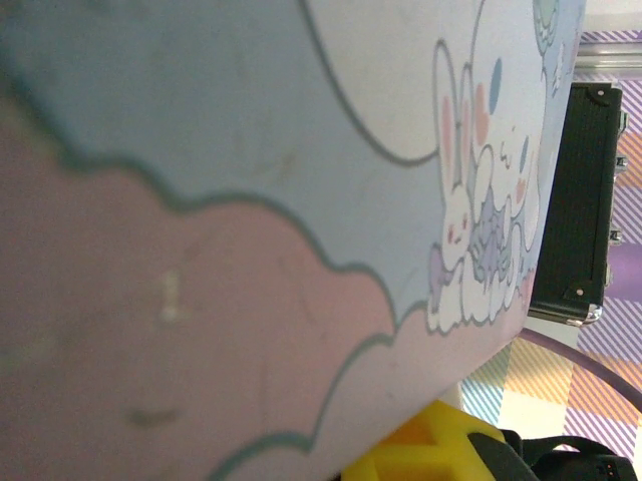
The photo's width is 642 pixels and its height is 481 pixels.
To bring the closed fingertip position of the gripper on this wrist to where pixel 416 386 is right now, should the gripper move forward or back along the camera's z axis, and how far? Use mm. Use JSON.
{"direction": "back", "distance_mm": 29}

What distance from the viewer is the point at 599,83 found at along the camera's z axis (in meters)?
0.479

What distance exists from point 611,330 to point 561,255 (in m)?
0.273

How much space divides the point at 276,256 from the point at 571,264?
466 mm

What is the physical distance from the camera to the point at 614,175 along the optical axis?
445 millimetres

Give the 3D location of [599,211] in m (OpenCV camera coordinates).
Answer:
(0.311, -0.033, 0.427)

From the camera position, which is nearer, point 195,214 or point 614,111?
point 195,214

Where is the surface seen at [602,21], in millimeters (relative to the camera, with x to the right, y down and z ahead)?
(431, -331, 587)

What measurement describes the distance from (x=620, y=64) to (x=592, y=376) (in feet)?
1.620

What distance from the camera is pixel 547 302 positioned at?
1.346ft

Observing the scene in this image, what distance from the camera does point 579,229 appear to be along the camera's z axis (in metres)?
0.425

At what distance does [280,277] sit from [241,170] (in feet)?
0.037

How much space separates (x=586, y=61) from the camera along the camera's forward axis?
642 millimetres

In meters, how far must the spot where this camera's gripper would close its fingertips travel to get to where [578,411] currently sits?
0.667

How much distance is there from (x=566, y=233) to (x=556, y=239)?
0.041ft

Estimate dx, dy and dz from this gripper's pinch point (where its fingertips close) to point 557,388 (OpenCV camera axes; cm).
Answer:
(37.0, 19.0, 50.6)

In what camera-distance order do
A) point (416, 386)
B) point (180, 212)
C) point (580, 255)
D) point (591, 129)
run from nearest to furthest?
point (180, 212) < point (416, 386) < point (580, 255) < point (591, 129)

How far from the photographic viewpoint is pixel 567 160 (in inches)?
17.97

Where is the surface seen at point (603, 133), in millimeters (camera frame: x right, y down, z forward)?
(337, -127, 456)

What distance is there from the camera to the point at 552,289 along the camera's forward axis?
1.353 ft

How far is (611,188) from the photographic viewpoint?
0.437 meters

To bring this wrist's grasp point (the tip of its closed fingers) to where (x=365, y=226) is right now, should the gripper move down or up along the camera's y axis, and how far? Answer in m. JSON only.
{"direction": "up", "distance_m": 0.037}

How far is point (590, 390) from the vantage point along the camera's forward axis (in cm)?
58.4

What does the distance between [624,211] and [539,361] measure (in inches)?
10.53

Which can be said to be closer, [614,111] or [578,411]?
[614,111]

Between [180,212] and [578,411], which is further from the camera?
[578,411]

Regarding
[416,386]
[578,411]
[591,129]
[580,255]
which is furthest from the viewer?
[578,411]
